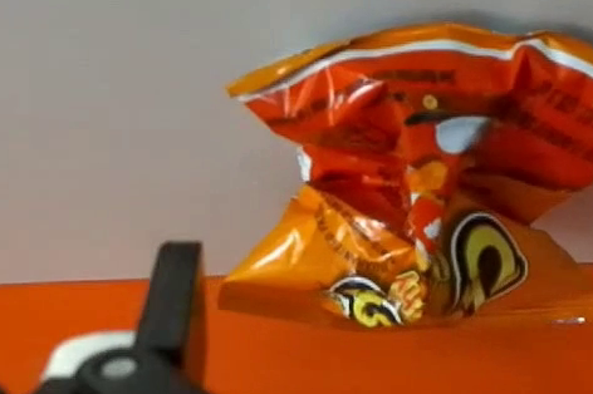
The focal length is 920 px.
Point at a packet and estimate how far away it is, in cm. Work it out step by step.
Position in the image: (456, 124)
Edge pixels: (454, 319), (466, 26)
Apparent span = sqrt((466 - 454)^2 + (319 - 26)^2) = 293 px
Real span ≈ 7.2 cm
Depth = focal length * real span / apparent span = 920 * 7.2 / 293 = 22.6 cm
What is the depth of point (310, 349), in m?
0.380
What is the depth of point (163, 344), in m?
0.124
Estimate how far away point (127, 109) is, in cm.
29.2
